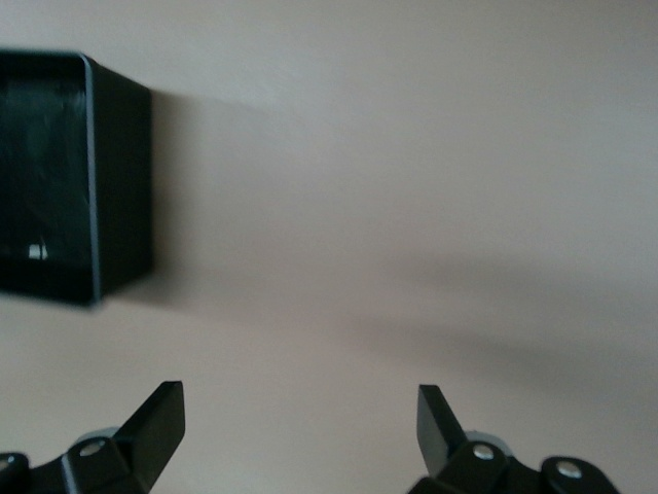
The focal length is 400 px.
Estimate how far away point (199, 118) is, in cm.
45.0
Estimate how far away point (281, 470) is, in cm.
51.0
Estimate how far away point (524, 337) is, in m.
0.42
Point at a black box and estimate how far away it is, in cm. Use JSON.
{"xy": [74, 118], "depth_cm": 47.7}
